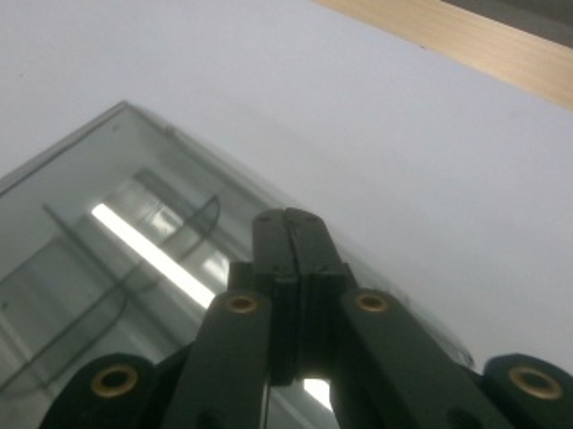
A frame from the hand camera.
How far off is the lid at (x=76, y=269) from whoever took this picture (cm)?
The lid at (x=76, y=269) sits 18.8 centimeters from the camera.
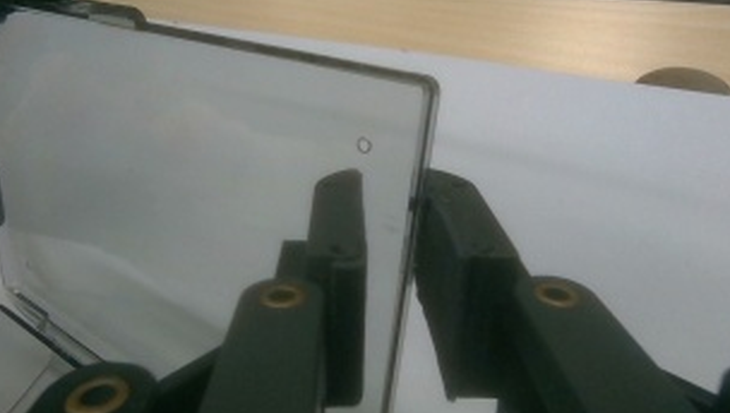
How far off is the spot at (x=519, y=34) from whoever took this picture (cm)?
The spot at (x=519, y=34) sits 34.3 centimeters from the camera.
